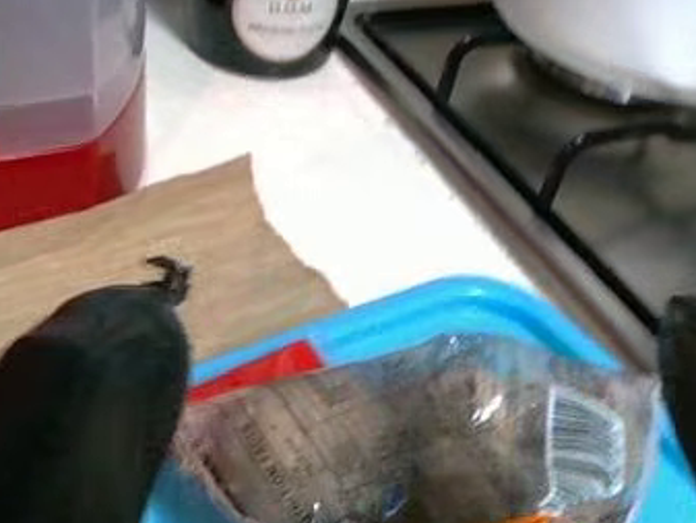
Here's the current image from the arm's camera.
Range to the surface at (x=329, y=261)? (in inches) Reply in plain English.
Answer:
The estimated depth of the surface at (x=329, y=261) from the camera is 13.9 inches.
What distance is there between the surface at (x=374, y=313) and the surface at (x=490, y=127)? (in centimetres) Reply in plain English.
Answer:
Between the surface at (x=374, y=313) and the surface at (x=490, y=127), the distance is 21.6 centimetres.
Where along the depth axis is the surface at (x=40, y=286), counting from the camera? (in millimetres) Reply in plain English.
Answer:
The estimated depth of the surface at (x=40, y=286) from the camera is 297 millimetres.
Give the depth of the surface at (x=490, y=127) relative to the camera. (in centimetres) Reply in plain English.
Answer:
From the lens, the surface at (x=490, y=127) is about 43.8 centimetres away.
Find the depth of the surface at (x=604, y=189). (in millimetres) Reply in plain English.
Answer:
Along the camera's viewing axis, the surface at (x=604, y=189) is 404 millimetres out.
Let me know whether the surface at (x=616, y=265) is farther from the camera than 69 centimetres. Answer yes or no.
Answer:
No.
